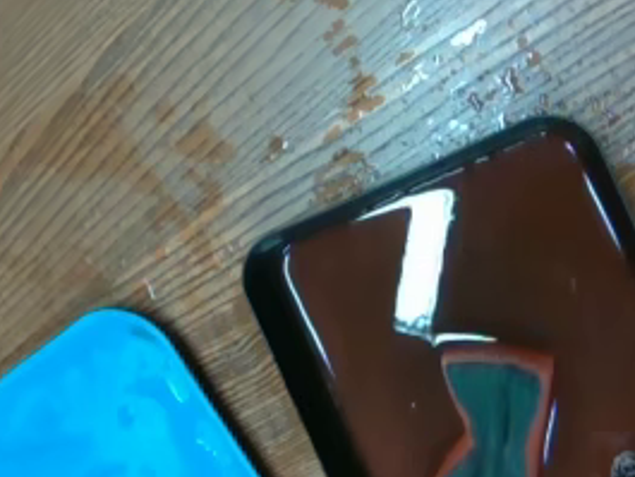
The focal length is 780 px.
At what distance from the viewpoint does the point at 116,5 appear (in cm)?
46.1

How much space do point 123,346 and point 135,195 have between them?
9.6cm

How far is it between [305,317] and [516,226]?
0.409 ft

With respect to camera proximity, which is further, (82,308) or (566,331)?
(82,308)

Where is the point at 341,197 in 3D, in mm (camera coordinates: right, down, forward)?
(12, -23, 435)

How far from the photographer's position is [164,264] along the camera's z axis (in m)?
0.474

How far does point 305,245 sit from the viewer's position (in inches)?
17.35

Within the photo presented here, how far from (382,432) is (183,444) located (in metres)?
0.127

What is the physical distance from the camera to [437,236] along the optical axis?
41.8 cm

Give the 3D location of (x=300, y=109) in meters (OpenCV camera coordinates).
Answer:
(-0.010, -0.073, 0.436)

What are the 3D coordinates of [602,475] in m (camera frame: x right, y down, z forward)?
(0.141, 0.118, 0.412)

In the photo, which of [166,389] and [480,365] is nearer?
[480,365]

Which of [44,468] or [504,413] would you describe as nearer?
[504,413]

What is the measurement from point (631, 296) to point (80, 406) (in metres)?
0.334

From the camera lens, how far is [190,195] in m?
0.462

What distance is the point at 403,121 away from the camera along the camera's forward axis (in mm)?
420

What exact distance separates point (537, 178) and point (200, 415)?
0.239 m

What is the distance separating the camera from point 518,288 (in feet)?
1.347

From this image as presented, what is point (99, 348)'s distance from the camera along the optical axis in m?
0.489

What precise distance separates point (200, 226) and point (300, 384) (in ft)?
0.360

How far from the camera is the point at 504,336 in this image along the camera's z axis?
1.364ft
